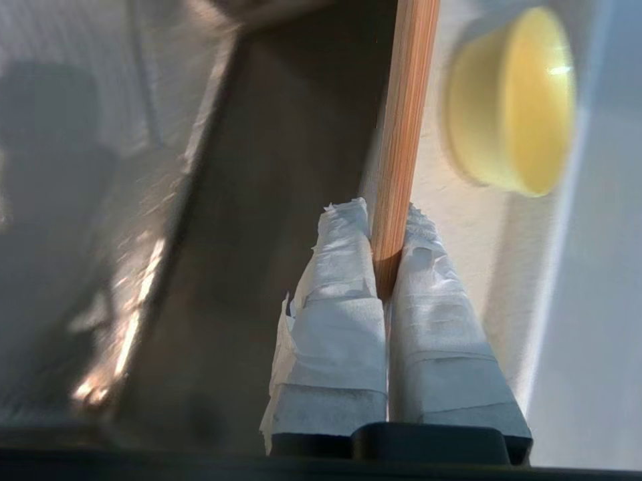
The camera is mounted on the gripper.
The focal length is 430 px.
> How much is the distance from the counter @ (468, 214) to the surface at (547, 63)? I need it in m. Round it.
0.12 m
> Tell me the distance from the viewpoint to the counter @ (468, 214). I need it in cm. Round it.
33 cm
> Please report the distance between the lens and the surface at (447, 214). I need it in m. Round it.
0.31 m
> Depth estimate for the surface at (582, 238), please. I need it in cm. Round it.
37 cm
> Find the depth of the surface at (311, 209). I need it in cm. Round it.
29 cm
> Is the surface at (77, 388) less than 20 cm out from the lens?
nope
